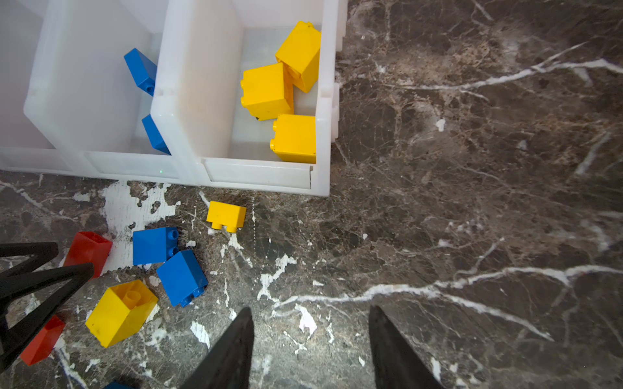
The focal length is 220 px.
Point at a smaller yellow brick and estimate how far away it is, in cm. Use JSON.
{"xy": [224, 214], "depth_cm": 21.0}
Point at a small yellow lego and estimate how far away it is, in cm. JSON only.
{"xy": [126, 304], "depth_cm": 19.9}
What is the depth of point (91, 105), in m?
0.207
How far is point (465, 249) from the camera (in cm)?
18.8
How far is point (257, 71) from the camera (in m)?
0.198
